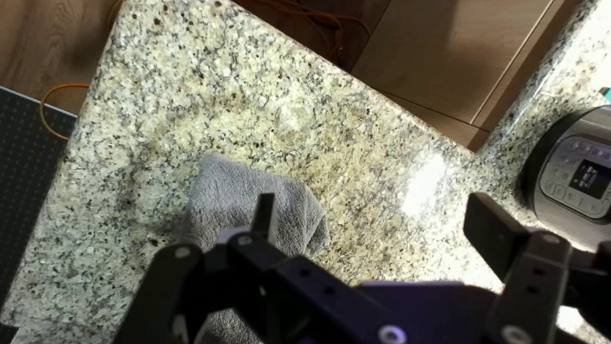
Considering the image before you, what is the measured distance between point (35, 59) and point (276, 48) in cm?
117.0

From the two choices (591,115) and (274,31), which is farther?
(591,115)

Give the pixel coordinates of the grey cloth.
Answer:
[229,196]

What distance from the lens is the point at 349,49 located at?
4.552 ft

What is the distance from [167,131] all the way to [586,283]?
41.2cm

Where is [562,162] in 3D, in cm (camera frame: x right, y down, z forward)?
(39.8, -1.6, 54.8)

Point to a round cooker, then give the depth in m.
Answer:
[573,177], 0.528 m

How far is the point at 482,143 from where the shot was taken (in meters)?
0.596

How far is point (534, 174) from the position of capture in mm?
589

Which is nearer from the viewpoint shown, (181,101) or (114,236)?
(181,101)

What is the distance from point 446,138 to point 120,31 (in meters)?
0.459

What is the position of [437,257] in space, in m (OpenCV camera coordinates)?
(0.236, 0.153, 0.635)

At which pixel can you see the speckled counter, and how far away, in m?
(157,95), 0.404 m

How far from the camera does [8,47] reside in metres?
1.138

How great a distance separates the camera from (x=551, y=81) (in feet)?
1.844

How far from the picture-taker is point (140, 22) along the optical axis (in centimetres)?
37.5

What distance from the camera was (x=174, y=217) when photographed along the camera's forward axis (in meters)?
0.463

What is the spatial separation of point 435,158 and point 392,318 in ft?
1.684

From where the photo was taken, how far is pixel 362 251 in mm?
579

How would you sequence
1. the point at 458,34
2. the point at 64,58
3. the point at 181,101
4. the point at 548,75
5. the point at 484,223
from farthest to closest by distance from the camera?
the point at 64,58
the point at 458,34
the point at 548,75
the point at 181,101
the point at 484,223
